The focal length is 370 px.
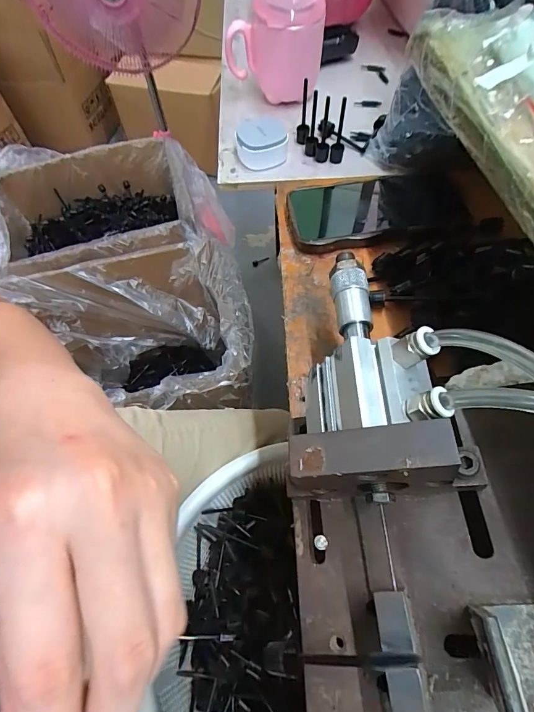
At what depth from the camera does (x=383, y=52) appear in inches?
21.16

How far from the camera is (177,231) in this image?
2.564ft

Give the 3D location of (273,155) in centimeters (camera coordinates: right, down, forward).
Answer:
(0.7, -21.8, 41.3)

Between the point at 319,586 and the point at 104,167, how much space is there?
1050 mm

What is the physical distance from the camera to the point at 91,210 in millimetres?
940

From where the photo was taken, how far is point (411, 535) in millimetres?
200

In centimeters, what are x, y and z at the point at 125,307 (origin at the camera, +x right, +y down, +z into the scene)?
(-30.2, -10.3, 79.1)

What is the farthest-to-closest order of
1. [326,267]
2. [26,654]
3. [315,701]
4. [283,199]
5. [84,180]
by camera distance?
[84,180] > [283,199] > [326,267] > [315,701] > [26,654]

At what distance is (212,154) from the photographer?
4.775 ft

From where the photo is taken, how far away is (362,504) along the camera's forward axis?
216 millimetres

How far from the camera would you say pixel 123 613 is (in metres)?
0.100

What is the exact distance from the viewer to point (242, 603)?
0.386 m

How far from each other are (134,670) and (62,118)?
1.840 m

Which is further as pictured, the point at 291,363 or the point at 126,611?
the point at 291,363

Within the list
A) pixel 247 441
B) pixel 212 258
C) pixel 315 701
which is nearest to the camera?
pixel 315 701

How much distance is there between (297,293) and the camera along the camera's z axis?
0.333 meters

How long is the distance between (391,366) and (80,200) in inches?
40.38

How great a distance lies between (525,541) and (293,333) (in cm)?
20.0

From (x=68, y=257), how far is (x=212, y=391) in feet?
1.413

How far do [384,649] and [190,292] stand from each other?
28.00 inches

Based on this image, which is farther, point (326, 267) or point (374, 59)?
point (374, 59)

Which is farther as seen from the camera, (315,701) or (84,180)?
(84,180)

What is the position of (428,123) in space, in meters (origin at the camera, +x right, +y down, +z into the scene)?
(0.155, -0.223, 0.369)
